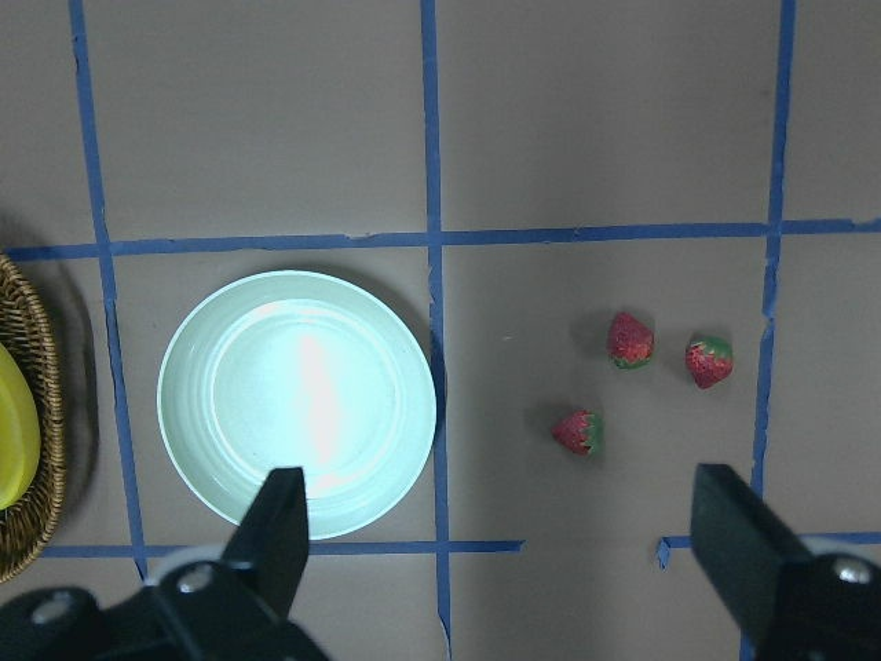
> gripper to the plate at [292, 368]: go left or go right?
Left.
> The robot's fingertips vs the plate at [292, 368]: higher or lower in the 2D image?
Lower.
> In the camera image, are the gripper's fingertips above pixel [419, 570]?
Yes.
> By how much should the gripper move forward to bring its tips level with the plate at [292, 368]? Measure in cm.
Approximately 29.8 centimetres.
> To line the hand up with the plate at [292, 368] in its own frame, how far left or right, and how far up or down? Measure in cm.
13.3 centimetres to the left, 5.3 centimetres down.
